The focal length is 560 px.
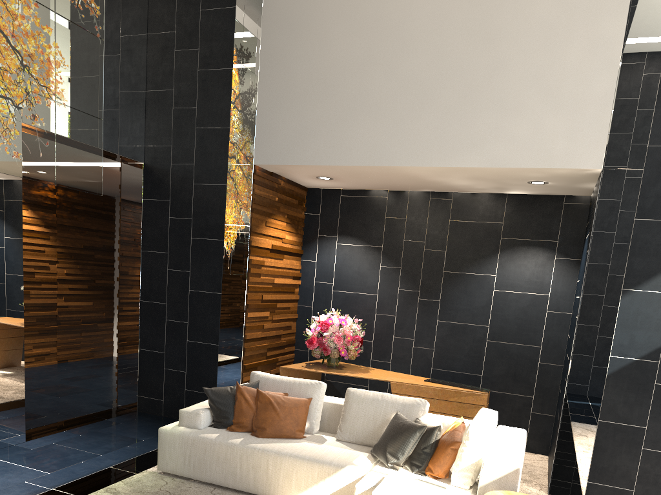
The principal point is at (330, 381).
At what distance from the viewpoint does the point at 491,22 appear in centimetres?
465

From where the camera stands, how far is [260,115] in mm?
5513

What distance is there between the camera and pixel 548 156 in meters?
4.63

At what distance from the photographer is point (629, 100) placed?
14.4 ft

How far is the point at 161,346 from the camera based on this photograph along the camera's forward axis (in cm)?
634

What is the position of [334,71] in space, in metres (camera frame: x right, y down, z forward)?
(0.04, -2.89, 5.19)

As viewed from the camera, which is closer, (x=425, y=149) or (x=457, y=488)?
(x=457, y=488)

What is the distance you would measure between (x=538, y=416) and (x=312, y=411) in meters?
2.87

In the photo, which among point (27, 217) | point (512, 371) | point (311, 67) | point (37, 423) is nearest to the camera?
point (311, 67)

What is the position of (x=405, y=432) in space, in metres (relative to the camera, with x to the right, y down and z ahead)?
(0.55, 0.37, 4.06)

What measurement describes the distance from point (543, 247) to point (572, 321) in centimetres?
101

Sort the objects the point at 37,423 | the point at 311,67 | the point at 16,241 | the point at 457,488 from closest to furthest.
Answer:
the point at 457,488, the point at 16,241, the point at 311,67, the point at 37,423

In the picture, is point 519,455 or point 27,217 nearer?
point 519,455

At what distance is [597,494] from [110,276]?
845 cm

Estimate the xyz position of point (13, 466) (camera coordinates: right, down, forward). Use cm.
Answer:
(-260, 71, 456)

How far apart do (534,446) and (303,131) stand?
4145 millimetres

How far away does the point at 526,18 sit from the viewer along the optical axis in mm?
4553

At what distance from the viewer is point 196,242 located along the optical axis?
235 inches

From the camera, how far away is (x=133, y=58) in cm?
572

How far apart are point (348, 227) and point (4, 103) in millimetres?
3875

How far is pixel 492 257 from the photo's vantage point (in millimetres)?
6124

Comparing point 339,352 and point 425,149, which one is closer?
point 425,149

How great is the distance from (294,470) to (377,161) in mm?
2965
